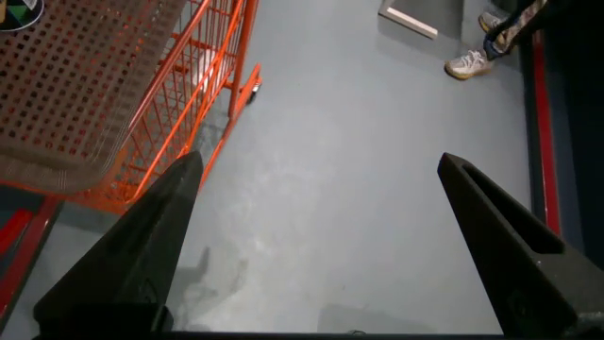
<question>How long would a straight line from point (593, 139) to point (579, 57) be, in cm? No need to be exact. Number only.</question>
<answer>44</answer>
<question>How long would a straight line from point (423, 144) to point (552, 158) be, in cm? No need to be exact. Number only.</question>
<answer>58</answer>
<question>How long would a straight line from point (256, 296) to point (75, 43) be, in cm? No need to be exact. Number only.</question>
<answer>85</answer>
<question>What's the depth of point (256, 296) in this frame, in cm? No need to be exact. Number only.</question>
<answer>97</answer>
<question>Depth ordering question: point (423, 144) in front of point (75, 43) relative to the camera? Reply YES or NO.</question>
<answer>NO</answer>
<question>What distance separates point (597, 170) from the camera, in cm? No need to be exact. Number only.</question>
<answer>126</answer>
<question>Where along the depth axis is point (552, 158), counting from the camera, in cm? No need to be exact. Number only.</question>
<answer>133</answer>
<question>what is distance of point (579, 57) to the camera
Use cm. No need to be exact. Number only.</question>
<answer>146</answer>
